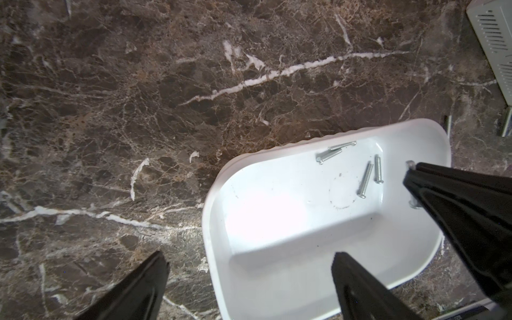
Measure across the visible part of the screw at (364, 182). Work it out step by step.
Real size ~ 4.5 cm
Opposite edges: (361, 197), (369, 161)
Apparent size = sqrt((369 - 361)**2 + (197 - 161)**2) = 37 px
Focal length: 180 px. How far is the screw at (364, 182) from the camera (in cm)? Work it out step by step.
Depth = focal length * real size / apparent size = 180 * 4.5 / 37 = 21.9 cm
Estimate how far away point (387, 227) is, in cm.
23.7
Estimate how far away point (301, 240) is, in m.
0.231
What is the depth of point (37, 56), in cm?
14.0
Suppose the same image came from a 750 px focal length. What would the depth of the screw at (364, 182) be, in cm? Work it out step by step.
Depth = focal length * real size / apparent size = 750 * 4.5 / 37 = 91.2 cm
